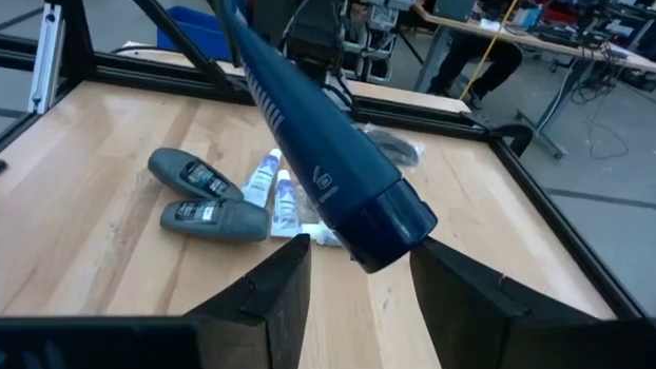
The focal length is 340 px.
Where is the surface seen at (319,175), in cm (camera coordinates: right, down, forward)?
(-0.3, -0.3, 10.0)

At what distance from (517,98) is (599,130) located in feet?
2.719

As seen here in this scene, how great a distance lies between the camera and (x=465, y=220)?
47.0 cm

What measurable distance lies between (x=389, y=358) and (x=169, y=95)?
507 millimetres

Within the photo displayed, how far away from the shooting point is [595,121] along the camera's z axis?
3.478m

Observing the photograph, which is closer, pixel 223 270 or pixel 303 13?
pixel 223 270

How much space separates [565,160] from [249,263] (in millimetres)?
3032

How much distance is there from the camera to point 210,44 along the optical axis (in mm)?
1992

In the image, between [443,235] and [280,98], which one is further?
[443,235]

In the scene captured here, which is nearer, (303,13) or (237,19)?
(237,19)

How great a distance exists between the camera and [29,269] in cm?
29.2

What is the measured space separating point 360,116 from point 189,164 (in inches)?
13.09

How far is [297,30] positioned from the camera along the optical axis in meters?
0.510

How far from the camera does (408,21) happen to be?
212.7 cm

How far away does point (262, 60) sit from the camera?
109 millimetres

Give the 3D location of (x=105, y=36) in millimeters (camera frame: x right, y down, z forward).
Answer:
(-1537, -1025, 2362)

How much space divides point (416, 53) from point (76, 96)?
339.1 cm

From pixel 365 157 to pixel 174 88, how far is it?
1.815 feet

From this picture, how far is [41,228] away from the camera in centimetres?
32.5

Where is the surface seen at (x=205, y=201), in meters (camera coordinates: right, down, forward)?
(-0.127, 0.018, 0.353)

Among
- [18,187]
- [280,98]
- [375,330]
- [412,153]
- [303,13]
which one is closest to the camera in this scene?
[280,98]

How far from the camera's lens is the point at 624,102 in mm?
4218

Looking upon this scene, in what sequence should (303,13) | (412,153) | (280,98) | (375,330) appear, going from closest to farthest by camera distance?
(280,98)
(375,330)
(303,13)
(412,153)
